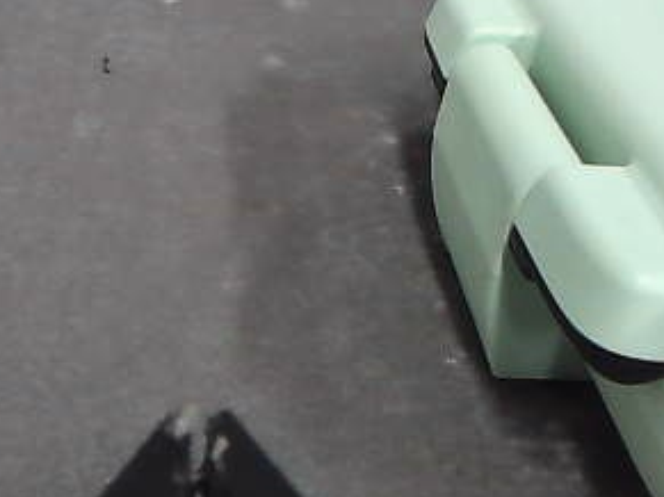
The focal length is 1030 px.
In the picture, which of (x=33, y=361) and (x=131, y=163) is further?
(x=131, y=163)

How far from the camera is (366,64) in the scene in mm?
477

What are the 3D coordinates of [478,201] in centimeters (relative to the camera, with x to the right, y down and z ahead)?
(4.1, -1.4, 30.5)

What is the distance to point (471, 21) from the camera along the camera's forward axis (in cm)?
33.6

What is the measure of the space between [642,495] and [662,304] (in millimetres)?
79

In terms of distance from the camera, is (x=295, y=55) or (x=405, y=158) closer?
(x=405, y=158)

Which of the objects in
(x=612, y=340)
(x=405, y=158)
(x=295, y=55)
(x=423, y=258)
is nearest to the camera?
(x=612, y=340)

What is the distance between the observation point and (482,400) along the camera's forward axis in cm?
30.7

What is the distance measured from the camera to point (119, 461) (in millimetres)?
269

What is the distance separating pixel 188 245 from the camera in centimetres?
34.8

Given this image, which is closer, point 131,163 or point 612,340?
point 612,340

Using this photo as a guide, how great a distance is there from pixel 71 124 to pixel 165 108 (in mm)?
41

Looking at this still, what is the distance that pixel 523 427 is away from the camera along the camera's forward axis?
30.0cm

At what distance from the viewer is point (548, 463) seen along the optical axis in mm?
290

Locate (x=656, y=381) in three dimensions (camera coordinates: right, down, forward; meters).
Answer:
(0.070, 0.029, 0.241)

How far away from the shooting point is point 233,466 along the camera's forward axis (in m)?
0.104

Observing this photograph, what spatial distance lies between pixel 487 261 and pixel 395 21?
0.835ft

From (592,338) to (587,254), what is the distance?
0.019 metres

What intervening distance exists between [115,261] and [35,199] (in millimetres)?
46

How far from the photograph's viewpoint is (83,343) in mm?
302

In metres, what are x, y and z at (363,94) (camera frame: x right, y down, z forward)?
(0.014, -0.067, 0.453)

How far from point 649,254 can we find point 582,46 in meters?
0.096

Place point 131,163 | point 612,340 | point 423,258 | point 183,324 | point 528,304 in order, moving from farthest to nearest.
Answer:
point 131,163
point 423,258
point 183,324
point 528,304
point 612,340
